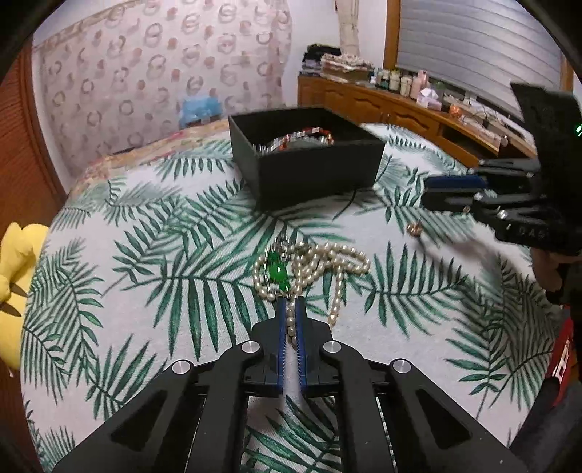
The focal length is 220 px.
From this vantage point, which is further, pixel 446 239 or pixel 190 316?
pixel 446 239

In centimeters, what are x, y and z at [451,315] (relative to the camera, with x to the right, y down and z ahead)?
(12.1, 5.1, 13.1)

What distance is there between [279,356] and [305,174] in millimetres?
146

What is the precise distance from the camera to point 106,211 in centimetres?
19.8

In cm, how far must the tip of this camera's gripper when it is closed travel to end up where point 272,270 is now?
3.1

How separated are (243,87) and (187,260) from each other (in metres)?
2.081

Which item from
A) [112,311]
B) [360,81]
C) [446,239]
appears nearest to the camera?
[112,311]

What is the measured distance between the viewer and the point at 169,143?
1032 mm

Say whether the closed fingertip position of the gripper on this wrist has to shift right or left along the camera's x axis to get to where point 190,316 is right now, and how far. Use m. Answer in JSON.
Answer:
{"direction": "left", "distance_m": 0.064}

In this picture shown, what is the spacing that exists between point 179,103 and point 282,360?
83.21 inches

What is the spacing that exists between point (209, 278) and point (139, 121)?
2.043 meters

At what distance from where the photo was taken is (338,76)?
4.506ft

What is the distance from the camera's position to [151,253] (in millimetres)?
161

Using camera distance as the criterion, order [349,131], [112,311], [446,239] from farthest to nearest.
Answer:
1. [349,131]
2. [446,239]
3. [112,311]

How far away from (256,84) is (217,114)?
467 millimetres

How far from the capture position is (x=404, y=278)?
153mm

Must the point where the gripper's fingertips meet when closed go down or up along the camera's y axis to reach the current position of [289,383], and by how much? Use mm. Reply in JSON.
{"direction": "down", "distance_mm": 39}

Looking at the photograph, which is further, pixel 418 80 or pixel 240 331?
pixel 418 80

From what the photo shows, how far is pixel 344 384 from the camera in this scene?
56 millimetres

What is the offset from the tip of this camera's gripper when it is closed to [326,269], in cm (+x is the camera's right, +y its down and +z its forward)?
(2.5, -2.0, 2.6)

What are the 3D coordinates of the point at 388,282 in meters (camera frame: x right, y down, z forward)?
(0.071, 0.025, 0.150)

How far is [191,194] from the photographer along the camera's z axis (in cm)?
21.2

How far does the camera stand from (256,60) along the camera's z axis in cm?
145.5

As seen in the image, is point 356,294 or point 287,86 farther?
point 287,86

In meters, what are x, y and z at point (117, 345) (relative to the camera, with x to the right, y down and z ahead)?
(-0.119, 0.067, 0.108)

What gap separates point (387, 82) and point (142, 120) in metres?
2.042

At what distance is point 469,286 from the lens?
0.480 ft
